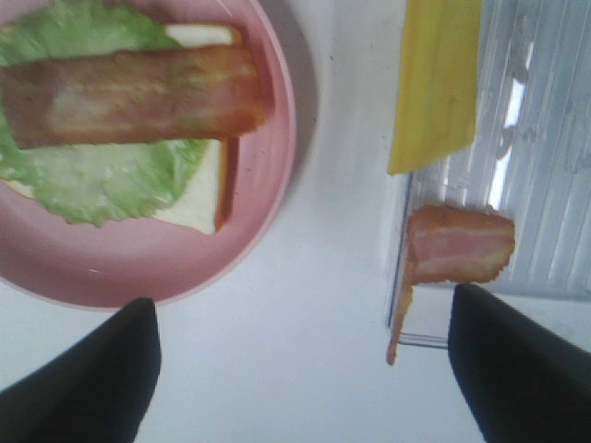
**Question:** Which side of the bacon strip at 456,245, left or right in the camera view, faces away from the lettuce leaf at 87,184? Answer in JSON.
**Answer:** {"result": "right"}

**Question:** If this photo were printed as a transparency, would the lettuce leaf at 87,184 appear on the right or left when viewed face-down? Answer in JSON.
**Answer:** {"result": "right"}

**Question:** Does the bacon strip at 456,245 fall inside the right half of the frame? Answer in JSON.
**Answer:** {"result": "yes"}

